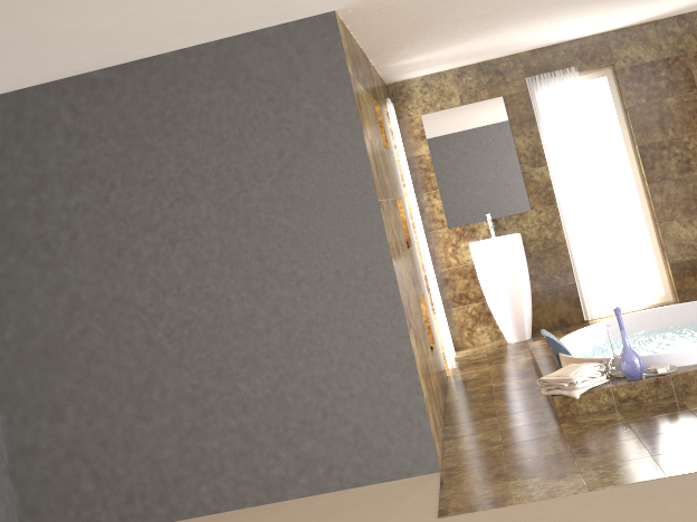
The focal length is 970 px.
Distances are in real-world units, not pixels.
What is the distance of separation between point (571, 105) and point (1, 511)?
19.1ft

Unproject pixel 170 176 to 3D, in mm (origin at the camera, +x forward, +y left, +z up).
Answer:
(5346, 991, 468)

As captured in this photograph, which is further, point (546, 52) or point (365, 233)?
point (546, 52)

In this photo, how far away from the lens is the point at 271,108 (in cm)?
525

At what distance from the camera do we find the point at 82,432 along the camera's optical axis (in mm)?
5504

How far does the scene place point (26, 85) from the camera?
17.5 feet

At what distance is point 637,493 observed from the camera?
4.34 meters

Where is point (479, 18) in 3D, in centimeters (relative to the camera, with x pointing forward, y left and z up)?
(647, -90, 165)

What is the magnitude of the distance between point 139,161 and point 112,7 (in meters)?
1.40

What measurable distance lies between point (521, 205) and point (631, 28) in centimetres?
191

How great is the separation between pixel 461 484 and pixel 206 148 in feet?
7.12

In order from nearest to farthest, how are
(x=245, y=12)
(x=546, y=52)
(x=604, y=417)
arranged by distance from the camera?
(x=245, y=12)
(x=604, y=417)
(x=546, y=52)

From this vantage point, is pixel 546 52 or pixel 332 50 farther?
pixel 546 52

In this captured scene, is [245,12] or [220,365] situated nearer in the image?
[245,12]

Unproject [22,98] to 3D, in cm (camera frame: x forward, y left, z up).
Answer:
(541, 187, 92)

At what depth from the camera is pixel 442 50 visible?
7.60 m

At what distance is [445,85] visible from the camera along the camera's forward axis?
8900 mm

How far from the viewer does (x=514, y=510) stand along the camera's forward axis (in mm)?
4471

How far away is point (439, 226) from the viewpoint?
355 inches

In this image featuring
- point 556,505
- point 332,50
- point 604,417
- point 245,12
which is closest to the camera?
point 556,505

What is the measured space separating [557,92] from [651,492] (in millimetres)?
5136

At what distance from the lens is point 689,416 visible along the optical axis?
5.29 metres

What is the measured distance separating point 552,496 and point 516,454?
772 mm
